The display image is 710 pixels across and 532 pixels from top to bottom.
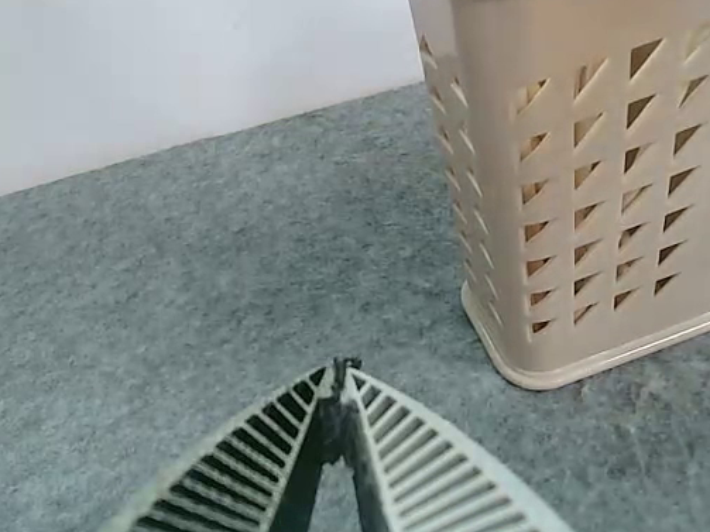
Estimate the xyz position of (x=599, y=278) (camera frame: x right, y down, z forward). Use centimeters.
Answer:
(8.3, 0.4, 21.7)

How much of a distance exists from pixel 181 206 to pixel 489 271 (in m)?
0.248

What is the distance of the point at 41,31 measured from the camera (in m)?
0.420

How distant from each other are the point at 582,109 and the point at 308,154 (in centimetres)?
27.1

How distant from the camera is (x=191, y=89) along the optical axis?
45.4 centimetres

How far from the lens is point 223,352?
0.308 meters

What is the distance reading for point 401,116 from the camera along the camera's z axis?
428mm

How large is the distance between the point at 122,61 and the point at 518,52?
0.354 m

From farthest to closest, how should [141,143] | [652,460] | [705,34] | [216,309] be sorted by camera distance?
[141,143]
[216,309]
[652,460]
[705,34]

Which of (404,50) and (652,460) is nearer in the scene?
(652,460)

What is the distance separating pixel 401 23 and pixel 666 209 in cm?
28.2

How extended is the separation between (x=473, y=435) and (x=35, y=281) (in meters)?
0.288

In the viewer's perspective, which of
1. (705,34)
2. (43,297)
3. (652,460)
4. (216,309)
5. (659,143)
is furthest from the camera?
(43,297)

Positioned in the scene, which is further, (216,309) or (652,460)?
(216,309)

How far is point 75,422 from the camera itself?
297 mm

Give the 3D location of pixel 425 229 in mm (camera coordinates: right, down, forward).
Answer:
(37, -19, 337)

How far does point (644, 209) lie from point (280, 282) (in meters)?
0.189

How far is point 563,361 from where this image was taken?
243 millimetres

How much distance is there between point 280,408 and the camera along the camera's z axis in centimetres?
11.6

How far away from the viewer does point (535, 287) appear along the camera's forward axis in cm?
21.3

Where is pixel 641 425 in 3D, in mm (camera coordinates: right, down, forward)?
(103, 57, 228)

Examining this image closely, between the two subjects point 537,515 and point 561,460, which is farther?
point 561,460

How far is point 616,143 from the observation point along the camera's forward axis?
0.591 ft
